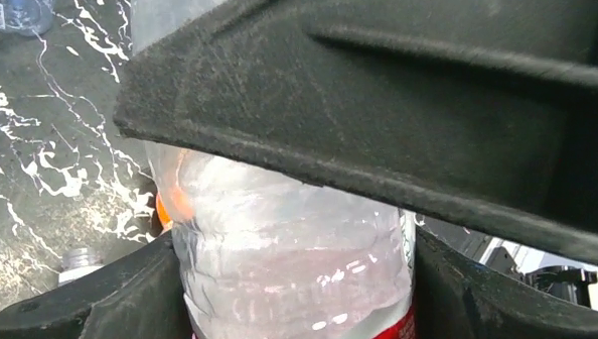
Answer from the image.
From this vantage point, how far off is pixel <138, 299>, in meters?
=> 0.093
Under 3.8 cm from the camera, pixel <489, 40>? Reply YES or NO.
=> NO
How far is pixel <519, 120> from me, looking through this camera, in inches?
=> 2.6
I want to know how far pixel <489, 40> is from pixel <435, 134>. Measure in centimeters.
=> 1.6
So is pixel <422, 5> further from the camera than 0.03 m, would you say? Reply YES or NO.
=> YES
